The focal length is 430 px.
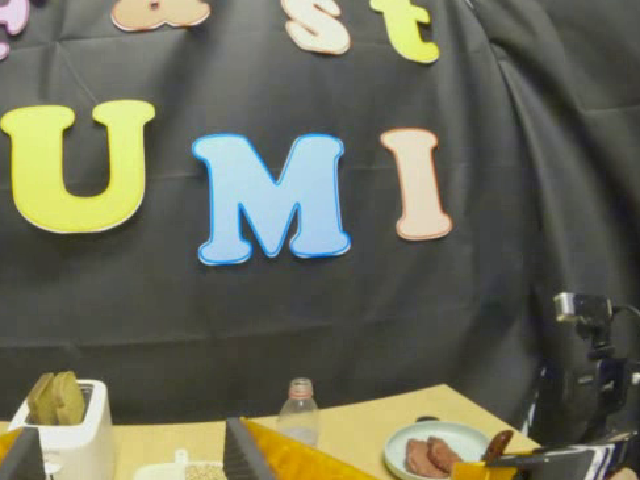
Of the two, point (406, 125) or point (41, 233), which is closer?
point (41, 233)

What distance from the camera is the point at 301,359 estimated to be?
97.8cm

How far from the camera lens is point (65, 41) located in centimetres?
77.5

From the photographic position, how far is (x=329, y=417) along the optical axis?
88.9cm

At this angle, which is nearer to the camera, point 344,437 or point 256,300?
point 344,437

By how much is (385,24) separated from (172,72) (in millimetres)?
670

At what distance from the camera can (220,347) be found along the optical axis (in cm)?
91.1

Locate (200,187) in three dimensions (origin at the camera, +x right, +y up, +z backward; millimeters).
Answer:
(-261, 133, -895)

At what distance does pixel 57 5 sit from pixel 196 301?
929 millimetres

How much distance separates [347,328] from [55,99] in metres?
0.930

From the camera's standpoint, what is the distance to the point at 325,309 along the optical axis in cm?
99.6

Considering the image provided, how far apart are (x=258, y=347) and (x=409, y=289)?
42.1 centimetres

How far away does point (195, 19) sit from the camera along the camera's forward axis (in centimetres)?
90.8

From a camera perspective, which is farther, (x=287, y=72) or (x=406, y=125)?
(x=406, y=125)

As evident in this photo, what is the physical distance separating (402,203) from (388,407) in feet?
1.814

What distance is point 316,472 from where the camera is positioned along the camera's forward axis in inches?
4.42

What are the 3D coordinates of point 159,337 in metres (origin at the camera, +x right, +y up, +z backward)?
(-0.345, -0.249, -0.859)

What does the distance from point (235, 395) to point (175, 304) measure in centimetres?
29.5

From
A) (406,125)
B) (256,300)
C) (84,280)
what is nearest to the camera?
(84,280)

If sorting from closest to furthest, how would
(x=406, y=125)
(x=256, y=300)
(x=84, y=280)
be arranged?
(x=84, y=280)
(x=256, y=300)
(x=406, y=125)

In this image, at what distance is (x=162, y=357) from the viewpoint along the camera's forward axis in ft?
2.826

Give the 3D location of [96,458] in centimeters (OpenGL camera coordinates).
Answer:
(-28.0, -36.1, -46.0)

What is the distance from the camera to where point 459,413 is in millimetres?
879
